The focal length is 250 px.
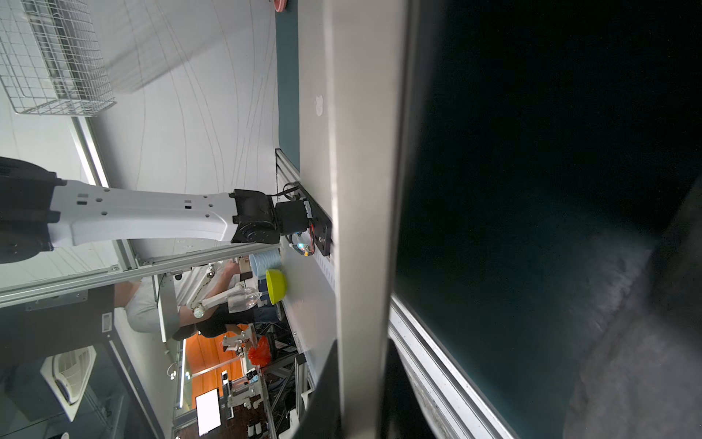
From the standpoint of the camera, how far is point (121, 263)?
2.005ft

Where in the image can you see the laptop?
(364, 191)

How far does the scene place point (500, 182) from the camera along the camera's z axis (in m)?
0.159

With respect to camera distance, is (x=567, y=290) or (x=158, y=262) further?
(x=158, y=262)

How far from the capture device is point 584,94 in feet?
0.392

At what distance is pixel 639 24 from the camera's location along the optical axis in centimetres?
10.3

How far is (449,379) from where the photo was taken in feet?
0.243

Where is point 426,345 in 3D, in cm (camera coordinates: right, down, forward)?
(7.0, 11.6, 23.6)

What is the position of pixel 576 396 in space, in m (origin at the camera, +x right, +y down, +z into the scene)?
(0.125, 0.095, 0.138)

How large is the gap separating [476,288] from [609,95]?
12.6cm

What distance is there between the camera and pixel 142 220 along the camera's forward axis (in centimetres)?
32.3

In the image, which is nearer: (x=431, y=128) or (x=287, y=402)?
(x=431, y=128)

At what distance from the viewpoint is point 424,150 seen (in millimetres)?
210

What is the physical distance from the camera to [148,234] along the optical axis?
34.0cm

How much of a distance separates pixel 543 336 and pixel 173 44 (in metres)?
0.739

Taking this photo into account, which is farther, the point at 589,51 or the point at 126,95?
the point at 126,95

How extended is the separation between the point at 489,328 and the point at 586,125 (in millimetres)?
131

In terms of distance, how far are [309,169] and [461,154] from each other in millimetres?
312
